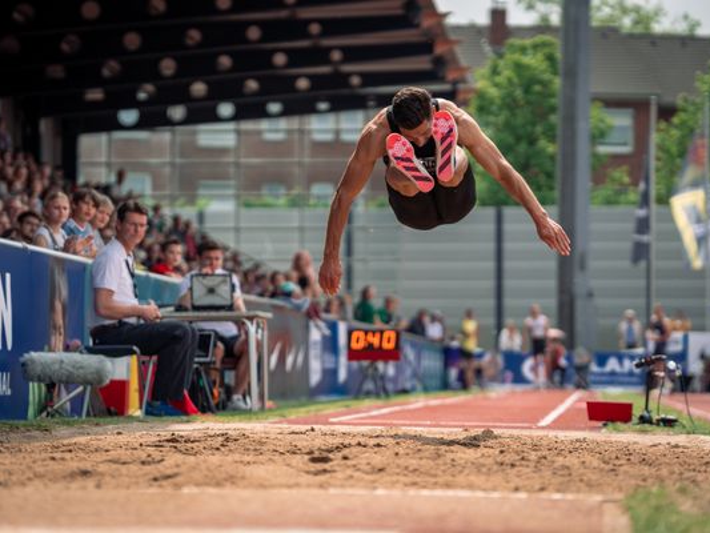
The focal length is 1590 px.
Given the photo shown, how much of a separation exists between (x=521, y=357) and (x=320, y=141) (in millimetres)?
22658

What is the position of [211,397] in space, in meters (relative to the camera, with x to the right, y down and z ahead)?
(-1.28, 1.17, 14.11)

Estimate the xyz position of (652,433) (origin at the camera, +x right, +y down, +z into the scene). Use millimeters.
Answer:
(2082, 1172, 11121)

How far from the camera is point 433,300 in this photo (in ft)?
148

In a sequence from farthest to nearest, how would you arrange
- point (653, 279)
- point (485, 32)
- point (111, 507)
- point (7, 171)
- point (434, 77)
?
point (485, 32) → point (653, 279) → point (434, 77) → point (7, 171) → point (111, 507)

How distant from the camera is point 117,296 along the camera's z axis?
41.6ft

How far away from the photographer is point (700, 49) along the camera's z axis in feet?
254

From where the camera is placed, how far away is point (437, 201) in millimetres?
11089

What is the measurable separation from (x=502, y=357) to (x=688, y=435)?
28.0 m

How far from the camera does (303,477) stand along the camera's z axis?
272 inches

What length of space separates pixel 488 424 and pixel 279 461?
5622 millimetres

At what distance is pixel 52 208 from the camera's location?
1319 cm

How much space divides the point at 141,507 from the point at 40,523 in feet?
1.54

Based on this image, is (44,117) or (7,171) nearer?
(7,171)

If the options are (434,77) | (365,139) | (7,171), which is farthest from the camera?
(434,77)

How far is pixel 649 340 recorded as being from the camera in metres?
36.1

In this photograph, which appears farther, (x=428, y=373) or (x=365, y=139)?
(x=428, y=373)

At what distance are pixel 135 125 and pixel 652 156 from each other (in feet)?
54.7

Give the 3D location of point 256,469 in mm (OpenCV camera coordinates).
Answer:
(-442, 911, 7103)

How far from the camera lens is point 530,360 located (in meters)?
38.6

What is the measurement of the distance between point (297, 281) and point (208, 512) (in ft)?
53.4

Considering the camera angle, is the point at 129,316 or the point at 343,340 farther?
the point at 343,340

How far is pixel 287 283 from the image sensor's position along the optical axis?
2109 centimetres
